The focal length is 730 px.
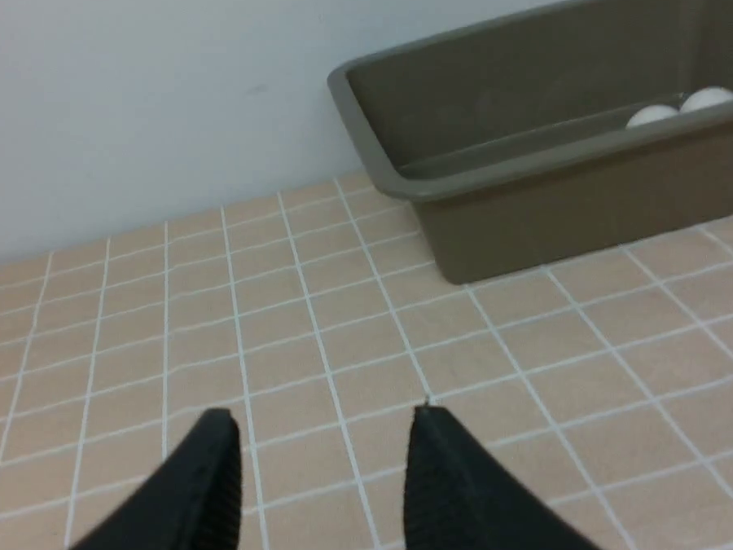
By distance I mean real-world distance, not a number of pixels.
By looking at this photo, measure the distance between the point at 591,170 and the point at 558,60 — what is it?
7.21 inches

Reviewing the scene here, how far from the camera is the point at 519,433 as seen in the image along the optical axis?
36.1 centimetres

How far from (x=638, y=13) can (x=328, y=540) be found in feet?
1.446

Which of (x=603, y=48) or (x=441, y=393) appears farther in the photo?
(x=603, y=48)

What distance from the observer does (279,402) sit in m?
0.402

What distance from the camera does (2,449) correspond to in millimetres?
405

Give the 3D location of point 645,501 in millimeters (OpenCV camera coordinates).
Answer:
(117, 96, 322)

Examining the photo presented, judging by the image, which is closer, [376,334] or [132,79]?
[376,334]

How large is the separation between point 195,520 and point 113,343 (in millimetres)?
418

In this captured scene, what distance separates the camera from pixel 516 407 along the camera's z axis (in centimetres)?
37.5

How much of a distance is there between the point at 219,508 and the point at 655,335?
1.185 ft

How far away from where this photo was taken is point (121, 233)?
23.26 inches

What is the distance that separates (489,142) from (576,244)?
161mm

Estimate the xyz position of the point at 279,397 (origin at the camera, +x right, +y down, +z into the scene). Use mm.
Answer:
(-48, 68, 406)

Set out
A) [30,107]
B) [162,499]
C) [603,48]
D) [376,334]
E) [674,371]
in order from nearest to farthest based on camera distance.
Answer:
1. [162,499]
2. [674,371]
3. [376,334]
4. [30,107]
5. [603,48]

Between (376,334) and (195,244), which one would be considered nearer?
(376,334)

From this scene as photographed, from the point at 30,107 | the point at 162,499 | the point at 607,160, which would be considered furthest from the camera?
the point at 30,107

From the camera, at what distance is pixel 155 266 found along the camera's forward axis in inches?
21.27

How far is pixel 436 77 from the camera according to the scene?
0.554 metres

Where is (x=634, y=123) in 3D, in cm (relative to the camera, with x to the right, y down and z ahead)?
(18.1, -10.3, 52.0)

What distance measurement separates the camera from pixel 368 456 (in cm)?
36.2

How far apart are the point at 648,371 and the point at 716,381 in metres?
0.030

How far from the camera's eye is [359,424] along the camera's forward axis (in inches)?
14.97
